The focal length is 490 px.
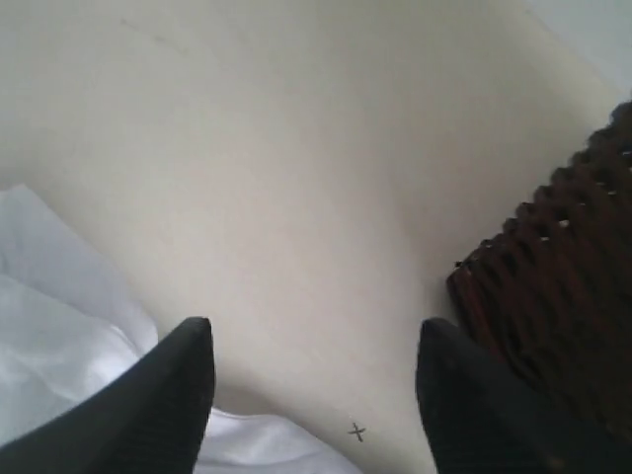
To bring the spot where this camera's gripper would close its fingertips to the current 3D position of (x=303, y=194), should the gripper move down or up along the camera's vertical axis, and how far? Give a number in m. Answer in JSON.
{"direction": "up", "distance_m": 0.047}

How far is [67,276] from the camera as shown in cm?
25.6

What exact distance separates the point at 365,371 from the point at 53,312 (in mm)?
164

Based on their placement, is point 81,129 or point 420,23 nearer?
point 81,129

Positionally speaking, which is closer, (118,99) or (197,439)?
(197,439)

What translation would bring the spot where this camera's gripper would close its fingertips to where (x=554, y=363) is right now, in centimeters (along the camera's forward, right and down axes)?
(9.4, 10.5, 3.2)

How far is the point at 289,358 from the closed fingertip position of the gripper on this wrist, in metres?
0.148

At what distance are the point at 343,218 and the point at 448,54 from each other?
19.5cm

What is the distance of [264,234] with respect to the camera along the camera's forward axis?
293mm

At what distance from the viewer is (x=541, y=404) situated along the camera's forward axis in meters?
0.080

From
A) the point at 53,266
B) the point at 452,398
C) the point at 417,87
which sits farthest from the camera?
the point at 417,87

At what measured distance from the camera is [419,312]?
0.291 meters

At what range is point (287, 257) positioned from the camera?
0.949ft

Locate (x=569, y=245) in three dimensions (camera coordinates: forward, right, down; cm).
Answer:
(20.6, 10.7, 1.2)

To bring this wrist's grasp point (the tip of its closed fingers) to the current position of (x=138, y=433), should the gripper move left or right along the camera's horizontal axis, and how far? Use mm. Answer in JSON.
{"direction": "left", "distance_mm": 25}

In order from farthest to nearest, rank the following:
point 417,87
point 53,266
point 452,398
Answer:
point 417,87 → point 53,266 → point 452,398

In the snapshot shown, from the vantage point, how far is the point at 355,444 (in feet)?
0.813

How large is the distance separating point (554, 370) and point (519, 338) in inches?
0.84

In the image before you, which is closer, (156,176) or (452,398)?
(452,398)

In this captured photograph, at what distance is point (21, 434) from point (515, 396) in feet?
0.739

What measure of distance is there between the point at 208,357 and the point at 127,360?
6.01 inches

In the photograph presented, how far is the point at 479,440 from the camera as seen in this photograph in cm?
8.3

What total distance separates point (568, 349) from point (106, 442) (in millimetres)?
195

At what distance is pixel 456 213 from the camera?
1.095ft

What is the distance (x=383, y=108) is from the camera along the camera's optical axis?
1.198ft

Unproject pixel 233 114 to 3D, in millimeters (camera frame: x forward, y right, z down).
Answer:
(330, -55, -70)

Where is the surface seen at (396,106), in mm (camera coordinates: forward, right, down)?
(369, 62, -84)
